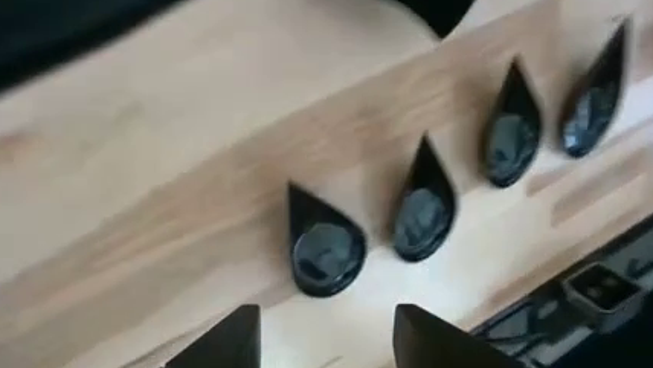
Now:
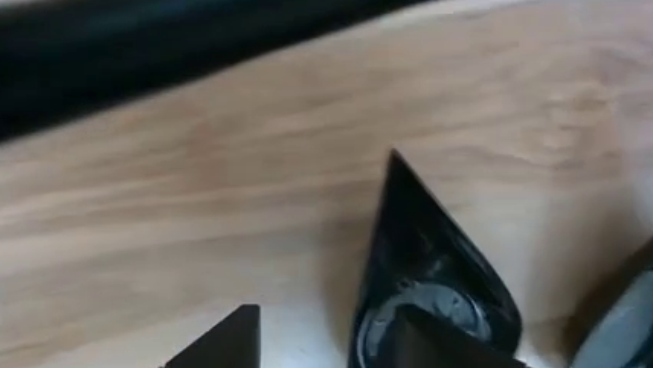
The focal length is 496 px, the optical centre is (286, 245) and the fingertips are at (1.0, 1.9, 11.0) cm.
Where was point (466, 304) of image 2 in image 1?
[337, 227]
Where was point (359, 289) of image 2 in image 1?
[289, 236]
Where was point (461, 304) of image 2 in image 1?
[335, 227]
